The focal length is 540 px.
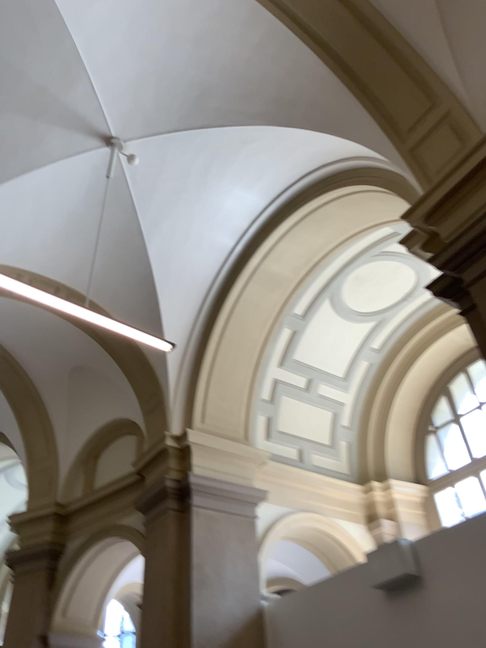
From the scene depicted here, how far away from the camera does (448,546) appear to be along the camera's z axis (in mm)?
4012

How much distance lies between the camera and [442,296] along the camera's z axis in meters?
3.69

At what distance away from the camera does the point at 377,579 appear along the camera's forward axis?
14.1 ft

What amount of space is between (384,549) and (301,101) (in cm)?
386

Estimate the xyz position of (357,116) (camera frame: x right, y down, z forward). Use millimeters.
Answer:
(925, -1688, 4402)

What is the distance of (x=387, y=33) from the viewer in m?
4.09

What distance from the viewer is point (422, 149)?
398 centimetres

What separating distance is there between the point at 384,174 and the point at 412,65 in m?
0.83

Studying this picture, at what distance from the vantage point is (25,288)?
379 cm

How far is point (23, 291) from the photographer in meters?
3.76

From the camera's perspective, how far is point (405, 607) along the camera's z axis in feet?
13.4

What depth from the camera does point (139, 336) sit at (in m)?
4.16

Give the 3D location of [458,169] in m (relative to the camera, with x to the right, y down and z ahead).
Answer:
(1.41, -1.01, 3.55)

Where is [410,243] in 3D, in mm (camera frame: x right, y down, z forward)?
(1192, -570, 3857)
